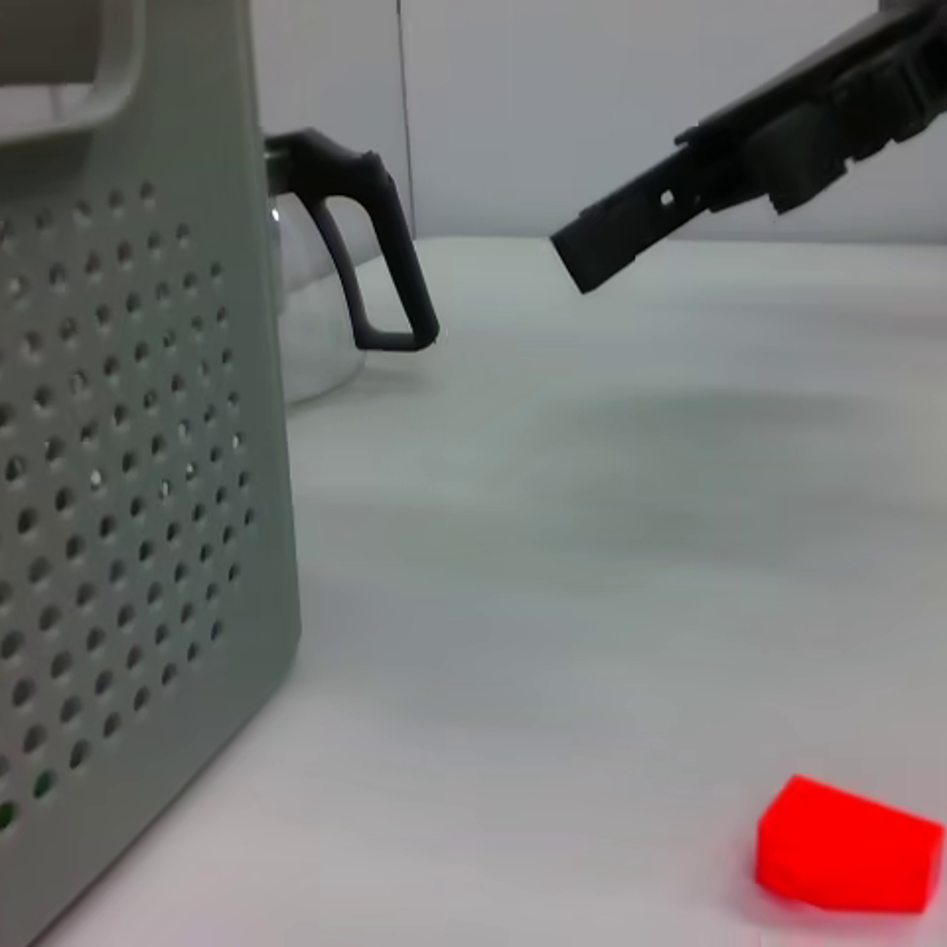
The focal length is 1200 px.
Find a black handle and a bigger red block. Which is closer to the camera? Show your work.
Black handle: at (312, 168), depth ~ 53.0 cm
Bigger red block: at (837, 849), depth ~ 24.1 cm
Comparison: 24.1 < 53.0
Closer: bigger red block
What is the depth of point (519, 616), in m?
0.362
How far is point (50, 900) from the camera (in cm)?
23.9
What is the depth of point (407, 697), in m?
0.325
